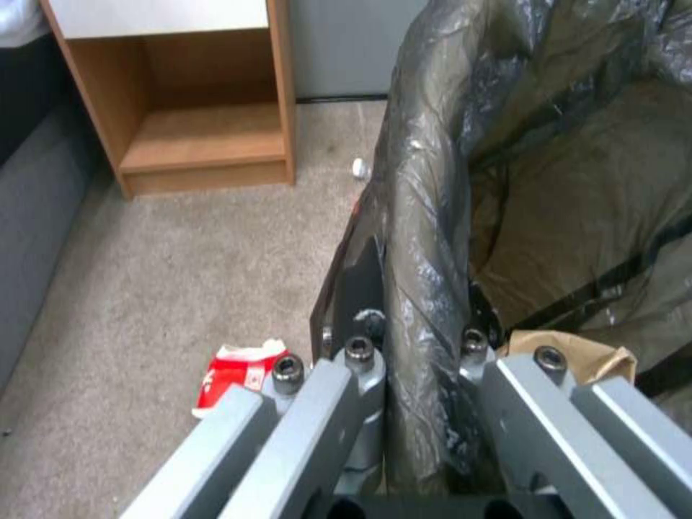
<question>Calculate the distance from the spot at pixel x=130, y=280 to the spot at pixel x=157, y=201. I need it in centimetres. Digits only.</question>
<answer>18.1</answer>
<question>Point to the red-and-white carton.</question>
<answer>x=241, y=367</answer>
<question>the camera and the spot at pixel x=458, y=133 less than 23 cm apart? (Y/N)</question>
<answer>Y</answer>
